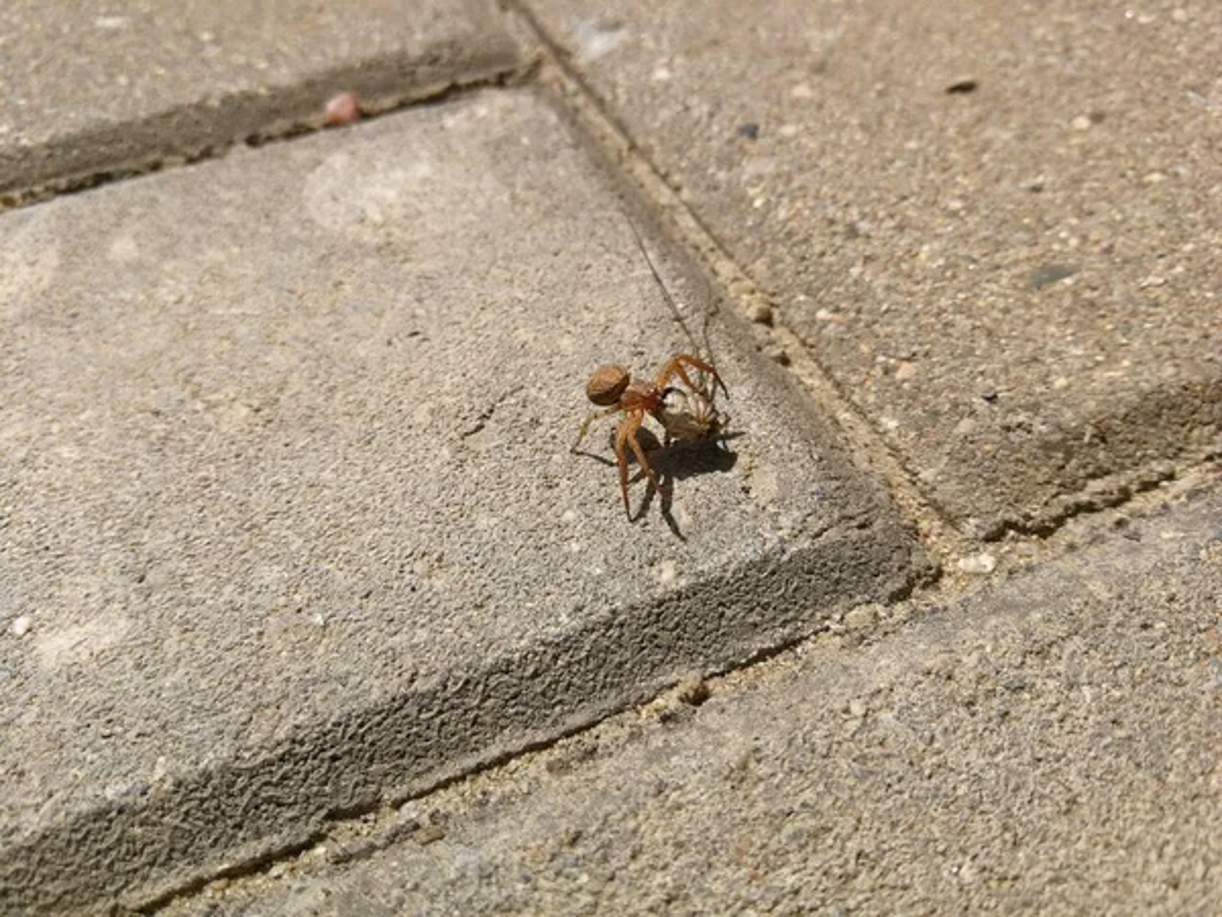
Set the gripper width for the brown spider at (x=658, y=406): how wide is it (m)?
0.012
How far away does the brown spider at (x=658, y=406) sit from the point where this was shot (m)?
0.160
